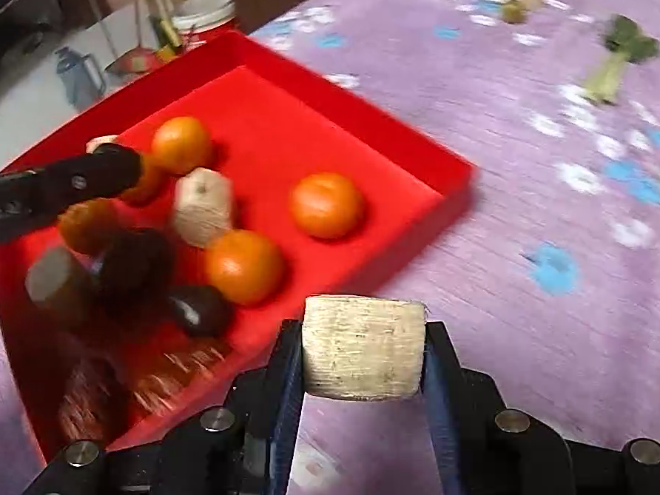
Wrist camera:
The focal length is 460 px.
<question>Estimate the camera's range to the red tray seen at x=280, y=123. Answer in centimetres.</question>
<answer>29.6 cm, roughly.</answer>
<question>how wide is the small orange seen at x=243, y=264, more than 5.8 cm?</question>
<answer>No</answer>
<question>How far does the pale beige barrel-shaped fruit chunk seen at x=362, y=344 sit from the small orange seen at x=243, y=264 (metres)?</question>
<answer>Looks like 0.103 m.</answer>
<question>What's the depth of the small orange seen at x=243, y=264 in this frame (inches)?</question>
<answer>I'd say 7.7 in.</answer>
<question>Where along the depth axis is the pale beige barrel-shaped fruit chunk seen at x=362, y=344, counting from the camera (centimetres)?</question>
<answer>That's 10.6 cm.</answer>
